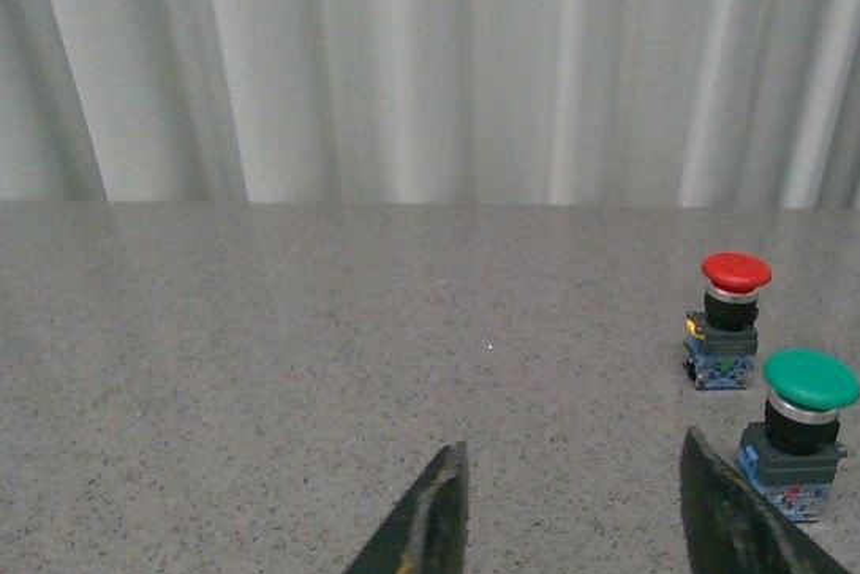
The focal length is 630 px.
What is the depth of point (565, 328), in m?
0.438
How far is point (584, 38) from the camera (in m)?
0.585
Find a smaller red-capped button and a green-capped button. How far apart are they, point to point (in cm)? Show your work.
Smaller red-capped button: pixel (735, 274), depth ≈ 34.4 cm
Green-capped button: pixel (810, 378), depth ≈ 25.9 cm
Difference across the image ≈ 5.0 cm
Depth difference = 34.4 - 25.9 = 8.5 cm
Total distance = √(difference across the image² + depth difference²) = √(5.0² + 8.5²) = 9.9 cm
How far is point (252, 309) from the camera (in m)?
0.459
